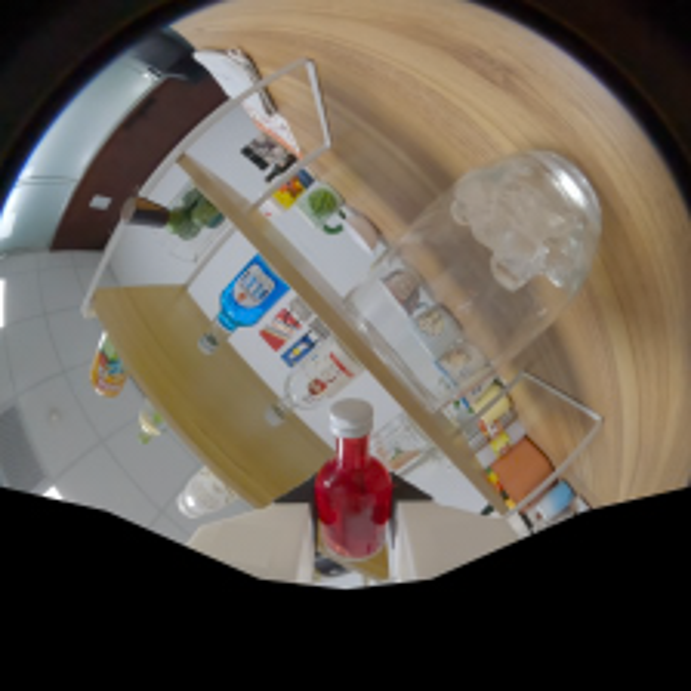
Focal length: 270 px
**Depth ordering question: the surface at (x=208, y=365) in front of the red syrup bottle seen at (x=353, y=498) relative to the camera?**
No.

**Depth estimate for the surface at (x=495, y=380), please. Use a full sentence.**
The camera is separated from the surface at (x=495, y=380) by 59.3 cm.

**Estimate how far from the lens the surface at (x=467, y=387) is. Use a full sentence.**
In camera coordinates, the surface at (x=467, y=387) has a depth of 9.1 cm.

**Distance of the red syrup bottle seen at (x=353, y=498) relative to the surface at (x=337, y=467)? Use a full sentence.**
The distance from the surface at (x=337, y=467) to the red syrup bottle seen at (x=353, y=498) is 1.4 cm.

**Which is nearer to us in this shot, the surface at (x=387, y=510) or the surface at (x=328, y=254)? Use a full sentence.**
Between the surface at (x=328, y=254) and the surface at (x=387, y=510), the nearer to the camera turns out to be the surface at (x=387, y=510).

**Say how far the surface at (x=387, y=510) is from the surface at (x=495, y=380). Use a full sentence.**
A string stretched from the surface at (x=387, y=510) to the surface at (x=495, y=380) would measure 60.2 cm.

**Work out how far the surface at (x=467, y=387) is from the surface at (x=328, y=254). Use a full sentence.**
Measured in 3D, the distance from the surface at (x=467, y=387) to the surface at (x=328, y=254) is 195.2 cm.

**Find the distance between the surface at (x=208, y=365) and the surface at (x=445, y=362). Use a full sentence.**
As the crow flies, the surface at (x=208, y=365) to the surface at (x=445, y=362) is 29.7 cm.

